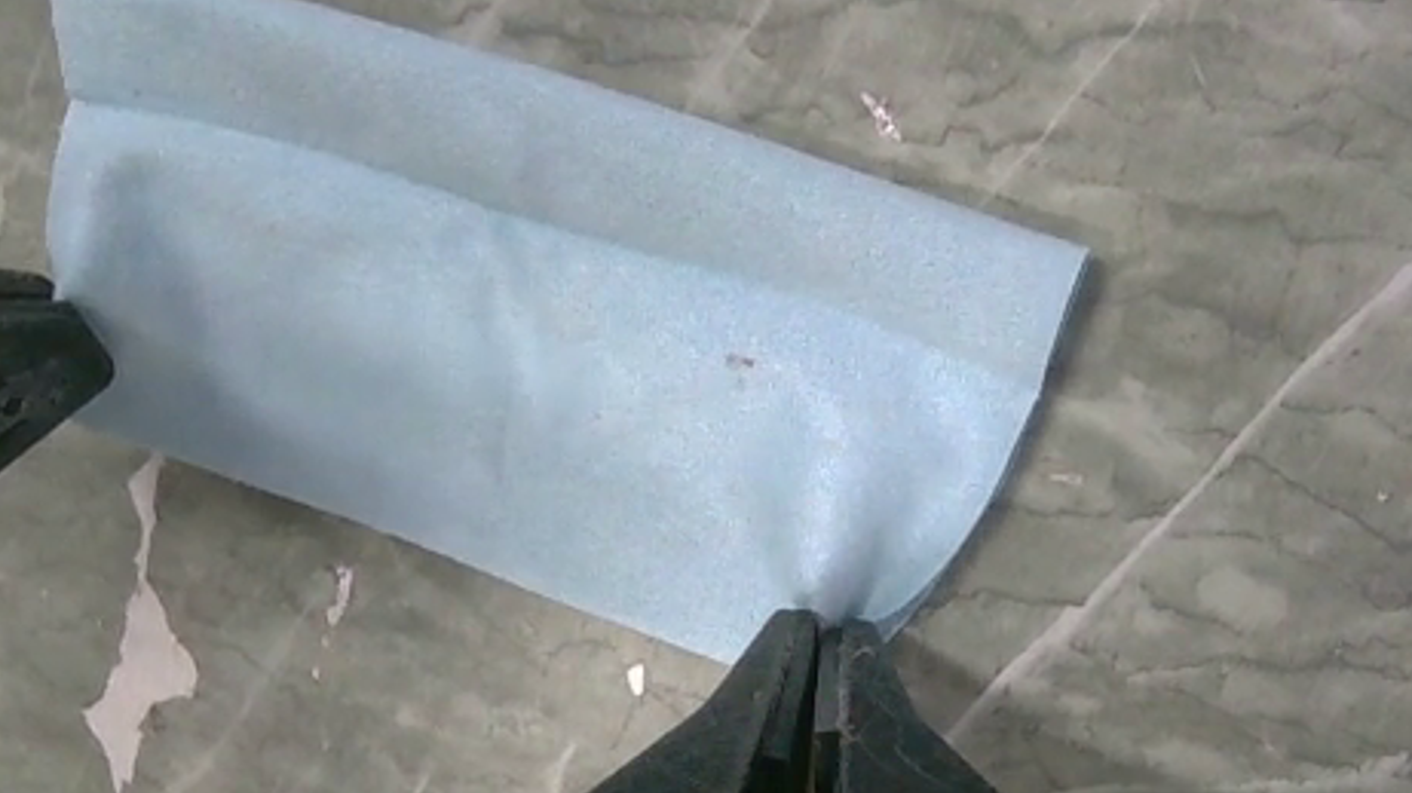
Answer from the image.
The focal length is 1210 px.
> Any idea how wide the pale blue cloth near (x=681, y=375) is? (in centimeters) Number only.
6.8
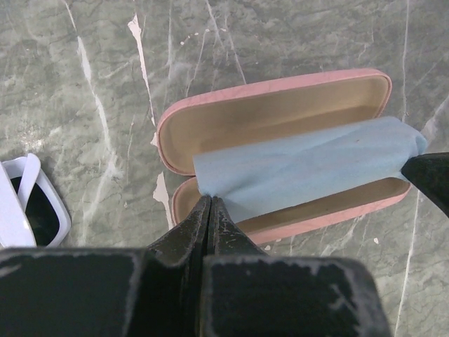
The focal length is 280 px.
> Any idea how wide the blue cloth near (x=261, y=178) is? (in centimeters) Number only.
3.8
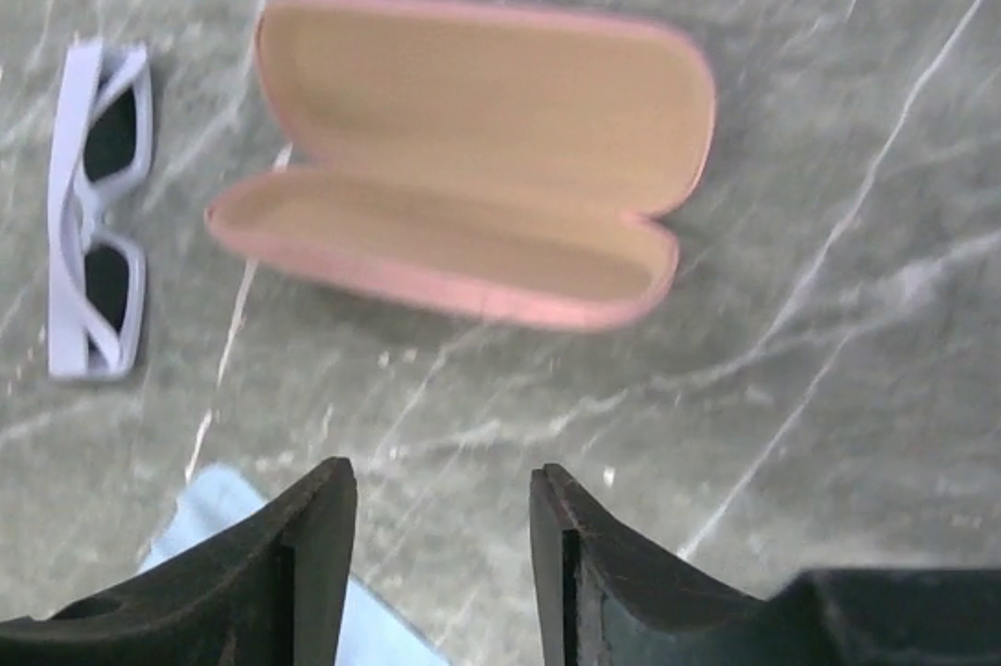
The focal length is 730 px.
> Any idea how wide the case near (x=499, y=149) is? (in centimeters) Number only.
9.3
